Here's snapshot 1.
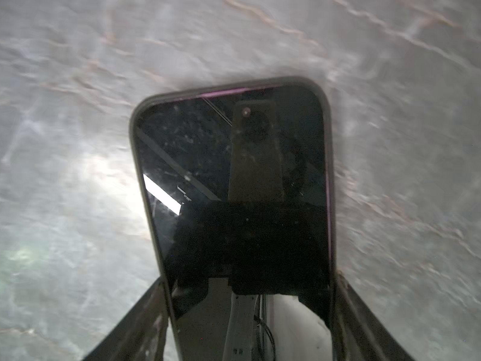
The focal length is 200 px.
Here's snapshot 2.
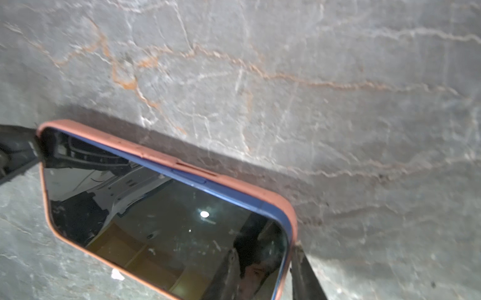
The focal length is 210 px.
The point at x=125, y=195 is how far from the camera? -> about 12.0 centimeters
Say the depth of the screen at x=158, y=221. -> about 11.6 centimeters
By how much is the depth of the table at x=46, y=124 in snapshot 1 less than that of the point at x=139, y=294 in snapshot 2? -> 6.7 centimeters
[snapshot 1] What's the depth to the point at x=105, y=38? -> about 7.9 centimeters
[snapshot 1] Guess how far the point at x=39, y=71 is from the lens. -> about 8.2 centimeters
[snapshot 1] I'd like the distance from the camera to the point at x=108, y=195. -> about 9.3 centimeters
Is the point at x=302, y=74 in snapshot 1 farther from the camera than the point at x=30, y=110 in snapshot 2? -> nope
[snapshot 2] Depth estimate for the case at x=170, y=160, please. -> about 11.0 centimeters
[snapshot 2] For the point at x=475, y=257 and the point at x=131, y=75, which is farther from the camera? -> the point at x=131, y=75
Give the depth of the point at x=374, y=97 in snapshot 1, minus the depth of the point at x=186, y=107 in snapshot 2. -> -2.7 centimeters
